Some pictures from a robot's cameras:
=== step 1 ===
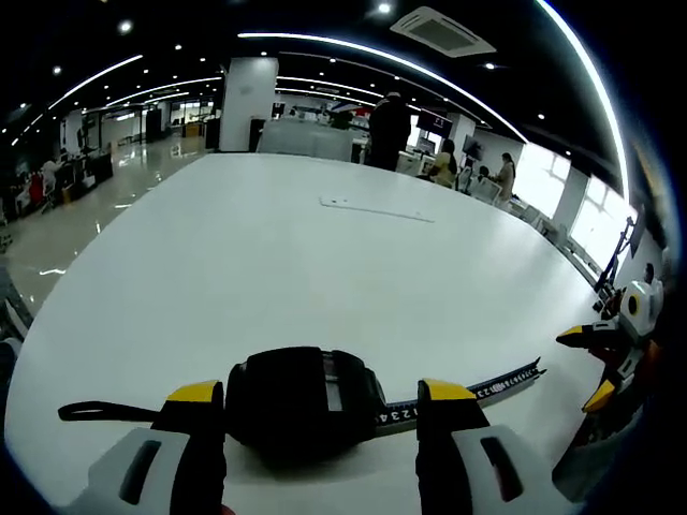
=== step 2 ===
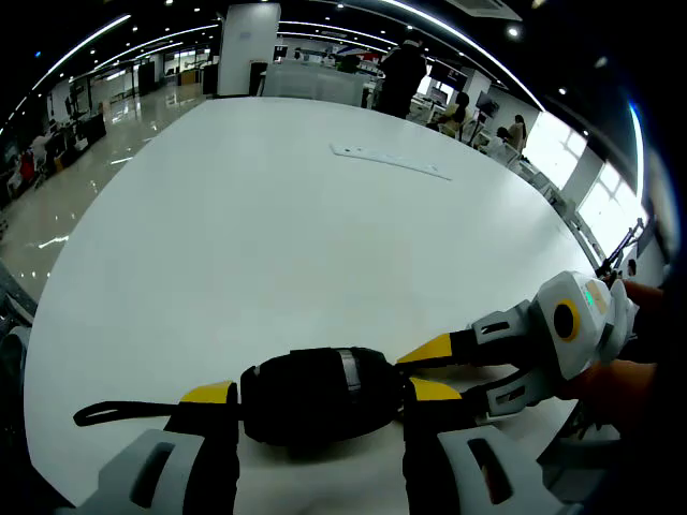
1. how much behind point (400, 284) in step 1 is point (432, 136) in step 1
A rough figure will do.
313 centimetres.
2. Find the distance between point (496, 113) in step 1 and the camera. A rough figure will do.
345 centimetres.
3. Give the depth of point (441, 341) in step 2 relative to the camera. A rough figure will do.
17 centimetres.
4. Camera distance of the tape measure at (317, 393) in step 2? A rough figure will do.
8 centimetres.
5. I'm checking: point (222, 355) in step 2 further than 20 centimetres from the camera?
No.
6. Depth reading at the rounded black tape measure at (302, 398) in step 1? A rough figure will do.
8 centimetres.
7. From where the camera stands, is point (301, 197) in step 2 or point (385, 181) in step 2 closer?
Point (301, 197) in step 2.
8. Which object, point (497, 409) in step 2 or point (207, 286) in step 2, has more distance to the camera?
Point (207, 286) in step 2.
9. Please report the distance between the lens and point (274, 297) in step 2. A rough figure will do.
19 centimetres.
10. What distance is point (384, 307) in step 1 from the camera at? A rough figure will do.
26 centimetres.
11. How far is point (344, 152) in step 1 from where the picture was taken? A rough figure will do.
101 centimetres.
